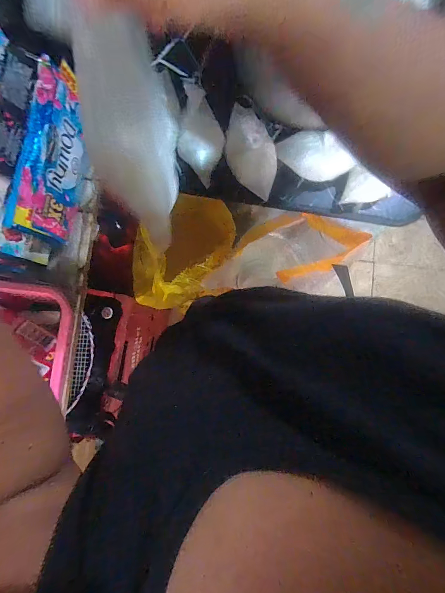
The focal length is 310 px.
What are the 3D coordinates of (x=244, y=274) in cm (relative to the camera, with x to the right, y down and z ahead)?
(7.3, -7.2, 101.2)

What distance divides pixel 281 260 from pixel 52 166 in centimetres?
77.3

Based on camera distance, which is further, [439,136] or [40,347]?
[40,347]

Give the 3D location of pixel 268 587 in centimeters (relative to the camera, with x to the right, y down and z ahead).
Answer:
(1.9, 12.0, 12.6)

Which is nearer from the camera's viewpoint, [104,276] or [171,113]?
[171,113]

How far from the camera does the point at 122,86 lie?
21.8 cm

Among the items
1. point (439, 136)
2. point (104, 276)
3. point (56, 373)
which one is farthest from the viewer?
point (104, 276)

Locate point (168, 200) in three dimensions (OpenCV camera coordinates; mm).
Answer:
(-52, -92, 296)

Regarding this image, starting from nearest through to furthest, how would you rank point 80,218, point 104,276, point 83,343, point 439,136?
point 439,136, point 80,218, point 83,343, point 104,276

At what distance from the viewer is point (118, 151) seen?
0.816 feet

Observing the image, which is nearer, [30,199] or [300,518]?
[300,518]

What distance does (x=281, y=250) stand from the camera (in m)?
1.037

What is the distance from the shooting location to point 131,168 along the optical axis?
0.262 m

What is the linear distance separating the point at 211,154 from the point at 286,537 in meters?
0.512

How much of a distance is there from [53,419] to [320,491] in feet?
0.681

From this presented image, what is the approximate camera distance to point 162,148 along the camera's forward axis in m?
0.268

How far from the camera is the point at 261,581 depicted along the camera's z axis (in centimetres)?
12.8

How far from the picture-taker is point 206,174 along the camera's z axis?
52.2 centimetres

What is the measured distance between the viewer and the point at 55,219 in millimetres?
427

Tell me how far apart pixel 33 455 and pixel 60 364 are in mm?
196

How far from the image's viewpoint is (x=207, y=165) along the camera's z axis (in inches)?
20.30

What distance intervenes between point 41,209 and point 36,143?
0.087m

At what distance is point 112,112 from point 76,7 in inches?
2.41
